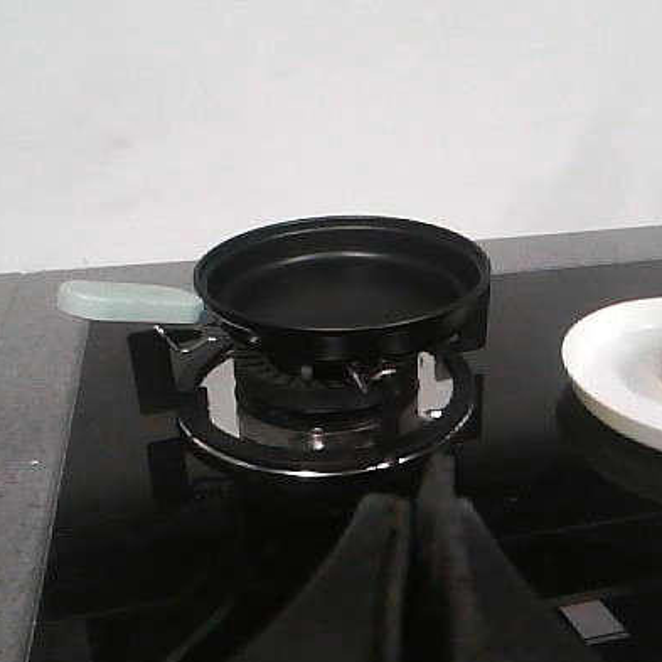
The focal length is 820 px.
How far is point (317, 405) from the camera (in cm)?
44.4
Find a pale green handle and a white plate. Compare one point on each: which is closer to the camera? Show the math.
Pale green handle: at (103, 302), depth: about 36.2 cm
White plate: at (612, 352), depth: about 54.8 cm
Compare the depths: 36.2 < 54.8
Closer: pale green handle
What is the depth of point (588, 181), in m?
0.797
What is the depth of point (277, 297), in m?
0.485
